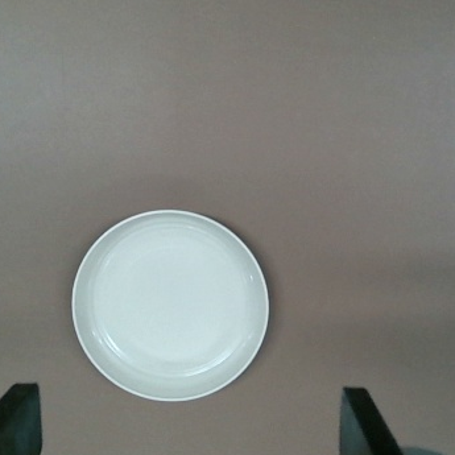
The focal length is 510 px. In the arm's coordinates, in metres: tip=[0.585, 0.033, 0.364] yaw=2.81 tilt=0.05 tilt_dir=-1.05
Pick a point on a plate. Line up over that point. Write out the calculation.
Plate: at (170, 300)
Spot straight below the gripper: (227, 243)
Error right in the image ≈ -0.060 m
Error up in the image ≈ -0.061 m
Image right, in the arm's axes = (cos(yaw), sin(yaw)) = (cos(2.81), sin(2.81)) = (-0.946, 0.326)
Image up, in the arm's axes = (-sin(yaw), cos(yaw)) = (-0.326, -0.946)
Move = error right × image right + error up × image up = -0.060 × (-0.946, 0.326) + (-0.061) × (-0.326, -0.946) = (0.077, 0.038) m
Target = tip + move = (0.585, 0.033) + (0.077, 0.038) = (0.662, 0.071) m
Distance to move = √(0.077² + 0.038²) = 0.086 m
Lined up already (within 0.02 m)? 0.086 ≥ 0.02, so no
